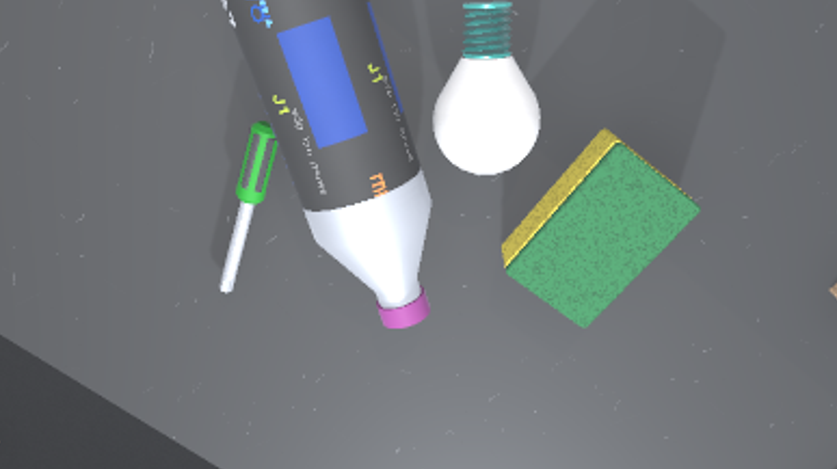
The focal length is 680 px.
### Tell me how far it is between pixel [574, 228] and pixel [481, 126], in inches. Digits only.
3.3

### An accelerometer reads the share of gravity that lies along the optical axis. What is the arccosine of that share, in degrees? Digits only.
21

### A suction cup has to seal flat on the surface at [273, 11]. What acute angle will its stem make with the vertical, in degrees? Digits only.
9

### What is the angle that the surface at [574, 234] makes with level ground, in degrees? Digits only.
0

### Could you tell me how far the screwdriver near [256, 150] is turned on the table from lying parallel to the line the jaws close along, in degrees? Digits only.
73

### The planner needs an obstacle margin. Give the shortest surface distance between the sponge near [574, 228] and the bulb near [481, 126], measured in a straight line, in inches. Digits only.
1.3

